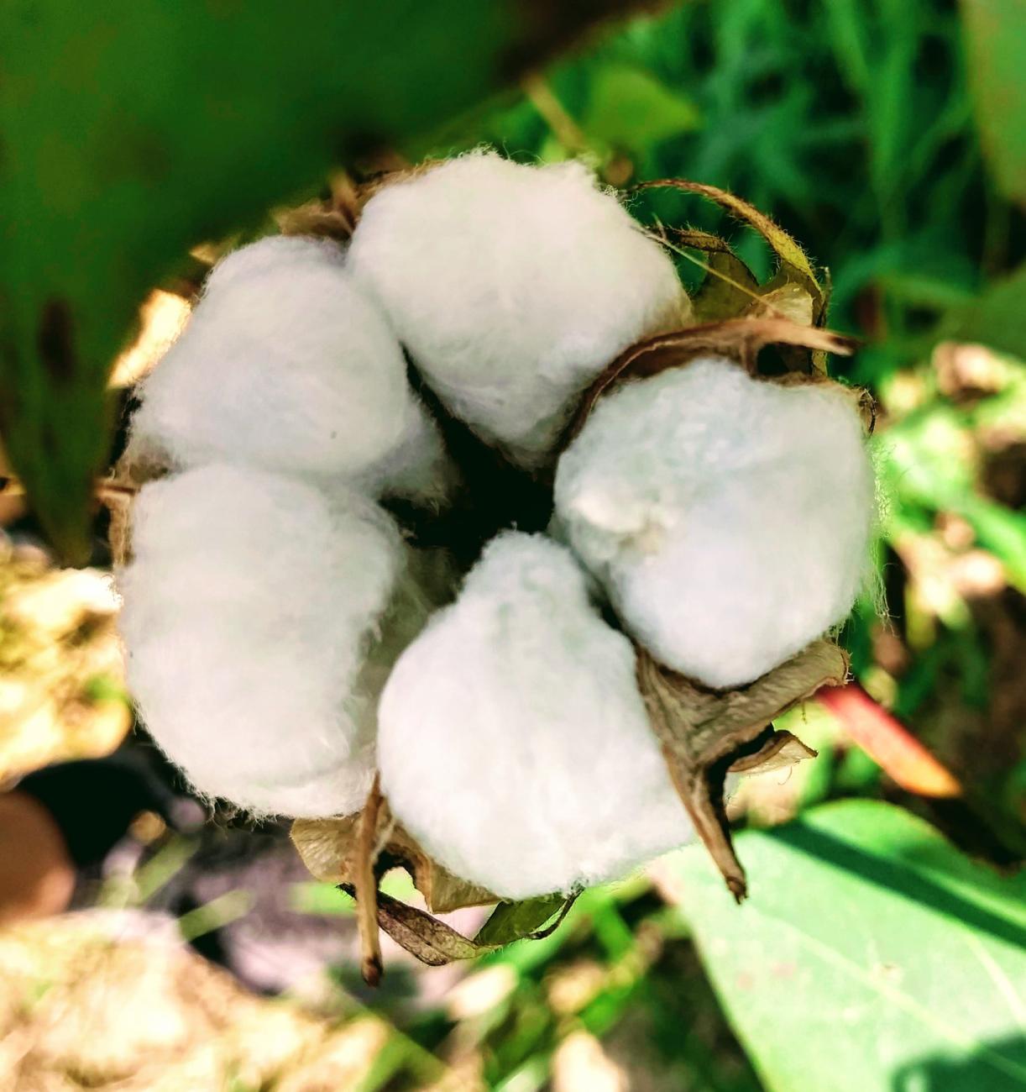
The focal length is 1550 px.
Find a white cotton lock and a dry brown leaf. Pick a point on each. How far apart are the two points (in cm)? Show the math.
White cotton lock: pixel (525, 732), depth ≈ 13.4 cm
Dry brown leaf: pixel (730, 734), depth ≈ 13.8 cm
Gap in the image plane ≈ 1.8 cm
Depth gap = 13.8 - 13.4 = 0.4 cm
Distance = sqrt(gap in the image plane^2 + depth gap^2) = sqrt(1.8^2 + 0.4^2) = 1.8 cm
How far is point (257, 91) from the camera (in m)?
0.09
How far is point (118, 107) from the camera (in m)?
0.09
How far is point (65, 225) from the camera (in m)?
0.09
